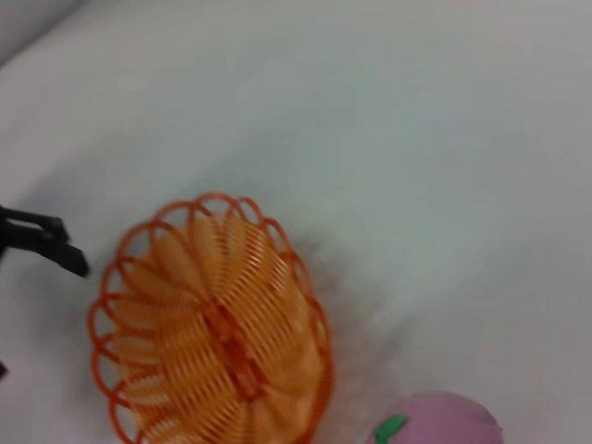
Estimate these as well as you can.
### From the camera's point of view, which is nearer: the spot at (252, 314) or the spot at (468, 82)?
The spot at (252, 314)

### From the camera, how far is the spot at (577, 24)?
38.9 cm

### Any idea how far the spot at (468, 82) is from the spot at (298, 265)?
17.7 cm

